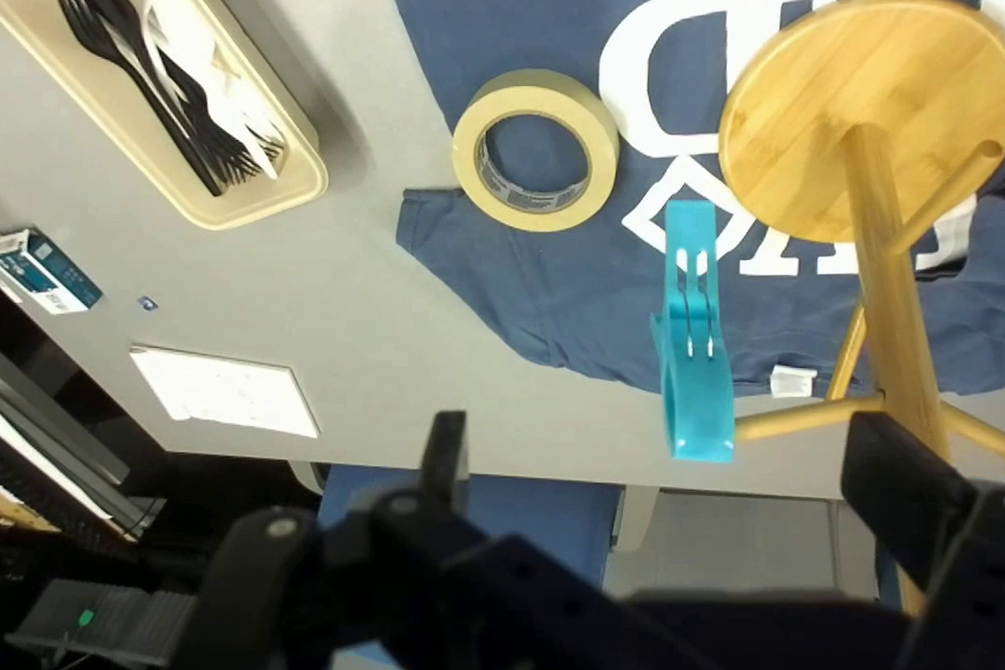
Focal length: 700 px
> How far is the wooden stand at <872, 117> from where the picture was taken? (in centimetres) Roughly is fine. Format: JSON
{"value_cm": 40}
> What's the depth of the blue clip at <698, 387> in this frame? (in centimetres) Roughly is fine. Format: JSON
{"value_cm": 27}
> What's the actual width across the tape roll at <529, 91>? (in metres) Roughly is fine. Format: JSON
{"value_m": 0.11}
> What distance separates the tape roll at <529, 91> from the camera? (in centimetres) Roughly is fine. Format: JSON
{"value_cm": 44}
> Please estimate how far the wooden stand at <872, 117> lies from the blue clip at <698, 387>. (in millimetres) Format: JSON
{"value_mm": 241}
